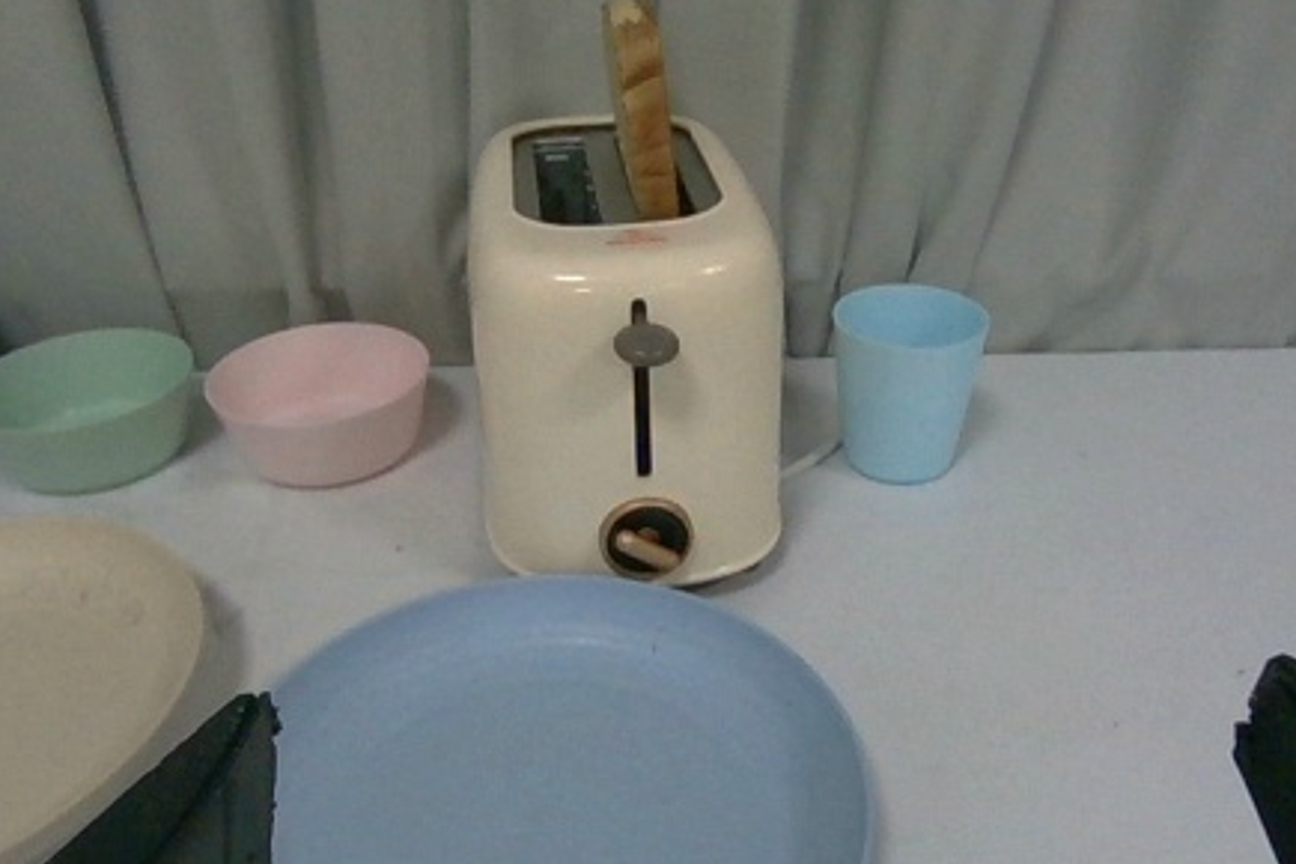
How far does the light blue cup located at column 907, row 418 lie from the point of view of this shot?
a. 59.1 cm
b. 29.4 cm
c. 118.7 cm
a
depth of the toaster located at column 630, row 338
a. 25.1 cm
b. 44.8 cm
b
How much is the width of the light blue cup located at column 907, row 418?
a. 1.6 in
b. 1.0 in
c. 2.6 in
c
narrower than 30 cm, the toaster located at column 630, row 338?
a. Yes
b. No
a
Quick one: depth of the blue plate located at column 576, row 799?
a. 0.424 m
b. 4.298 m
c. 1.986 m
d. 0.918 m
a
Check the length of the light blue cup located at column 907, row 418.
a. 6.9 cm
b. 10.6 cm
b
